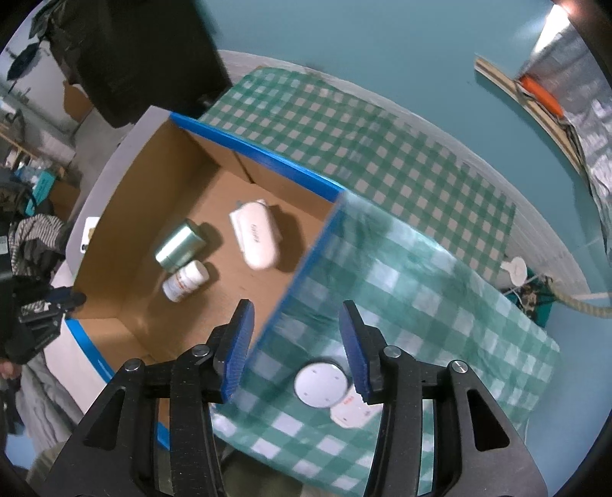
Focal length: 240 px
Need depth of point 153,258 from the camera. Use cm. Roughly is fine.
30 centimetres
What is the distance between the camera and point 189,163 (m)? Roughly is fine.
0.30 metres
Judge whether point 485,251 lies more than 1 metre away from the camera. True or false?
false
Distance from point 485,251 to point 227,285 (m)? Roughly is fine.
0.73 metres
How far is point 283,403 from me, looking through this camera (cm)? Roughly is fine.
25 centimetres
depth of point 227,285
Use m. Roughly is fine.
0.29 metres
